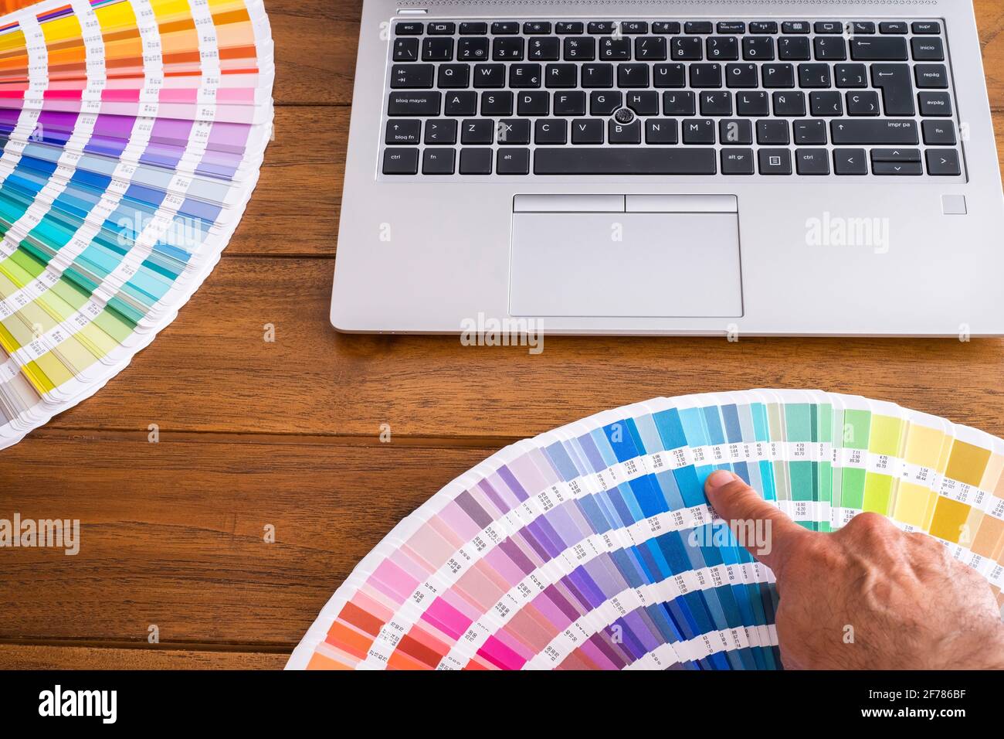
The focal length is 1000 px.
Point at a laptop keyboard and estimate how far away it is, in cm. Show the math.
Position in the image: (669, 100)
Edge pixels: (388, 100), (951, 100)
Size in the image = 951 − 388 = 563 px
Real size ≈ 28.7 cm
Distance = focal length × real size / size in the image = 1000 × 28.7 / 563 = 51.0 cm
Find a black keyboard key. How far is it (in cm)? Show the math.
Position in the image: (623, 161)
Edge pixels: (533, 161), (716, 163)
Size in the image = √((716 − 533)² + (163 − 161)²) = 183 px
Real size ≈ 9.2 cm
Distance = focal length × real size / size in the image = 1000 × 9.2 / 183 = 50.3 cm
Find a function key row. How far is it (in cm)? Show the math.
Position in the image: (666, 28)
Edge pixels: (394, 28), (940, 28)
Size in the image = 940 − 394 = 546 px
Real size ≈ 28.9 cm
Distance = focal length × real size / size in the image = 1000 × 28.9 / 546 = 52.9 cm
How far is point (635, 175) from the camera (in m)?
0.50
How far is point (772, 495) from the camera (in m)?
0.46
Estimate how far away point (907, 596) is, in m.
0.41
